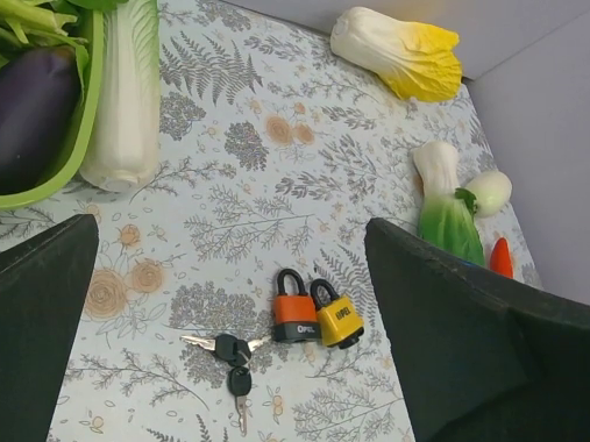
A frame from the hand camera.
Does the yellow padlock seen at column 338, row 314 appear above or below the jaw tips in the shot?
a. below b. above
a. below
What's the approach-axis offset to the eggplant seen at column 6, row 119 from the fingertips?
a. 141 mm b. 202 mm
a. 141 mm
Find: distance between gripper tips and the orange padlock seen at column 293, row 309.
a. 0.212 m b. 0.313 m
b. 0.313 m
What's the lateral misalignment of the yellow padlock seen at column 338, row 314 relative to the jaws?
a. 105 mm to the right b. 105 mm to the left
a. 105 mm to the right
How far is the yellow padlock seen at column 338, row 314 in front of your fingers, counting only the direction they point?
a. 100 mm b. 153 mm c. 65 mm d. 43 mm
a. 100 mm
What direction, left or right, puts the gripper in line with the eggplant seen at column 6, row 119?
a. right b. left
b. left
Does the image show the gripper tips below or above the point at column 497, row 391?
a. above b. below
a. above
